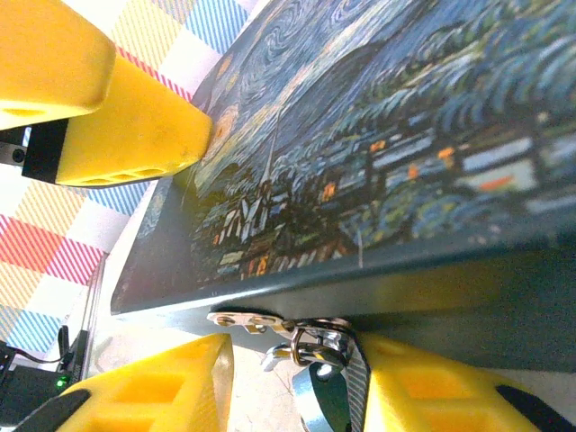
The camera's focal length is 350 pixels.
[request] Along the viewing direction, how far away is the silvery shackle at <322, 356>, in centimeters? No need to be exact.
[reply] 8 centimeters
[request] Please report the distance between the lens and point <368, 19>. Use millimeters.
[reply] 69 millimeters
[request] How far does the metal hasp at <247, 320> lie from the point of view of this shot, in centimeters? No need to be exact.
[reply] 8 centimeters
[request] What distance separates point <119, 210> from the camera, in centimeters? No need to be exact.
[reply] 67 centimeters
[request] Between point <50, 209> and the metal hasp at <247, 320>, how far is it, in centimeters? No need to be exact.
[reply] 68 centimeters
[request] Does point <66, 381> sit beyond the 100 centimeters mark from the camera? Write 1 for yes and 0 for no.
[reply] 0
